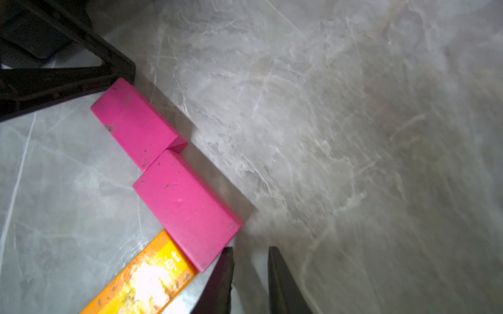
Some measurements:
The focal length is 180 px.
The outer magenta block located at x=133, y=122 appears at a camera distance of 10.9 centimetres.
The inner magenta block located at x=188, y=209 appears at a camera distance of 9.4 centimetres.
Side to side, the width of the outer magenta block located at x=133, y=122 is about 2.9 centimetres.
